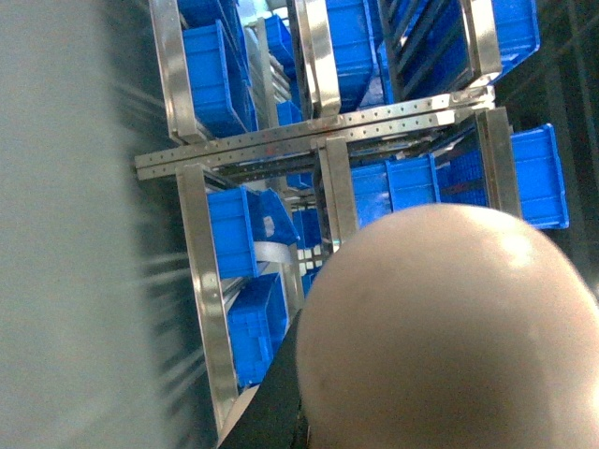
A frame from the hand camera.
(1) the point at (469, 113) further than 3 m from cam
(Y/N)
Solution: N
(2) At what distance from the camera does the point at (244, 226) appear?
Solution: 143.7 cm.
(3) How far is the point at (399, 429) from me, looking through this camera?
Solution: The camera is 6.1 cm from the point at (399, 429).
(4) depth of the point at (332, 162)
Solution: 138.0 cm, roughly.
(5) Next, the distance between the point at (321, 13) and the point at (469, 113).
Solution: approx 66.6 cm
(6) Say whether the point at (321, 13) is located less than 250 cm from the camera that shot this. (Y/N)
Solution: Y
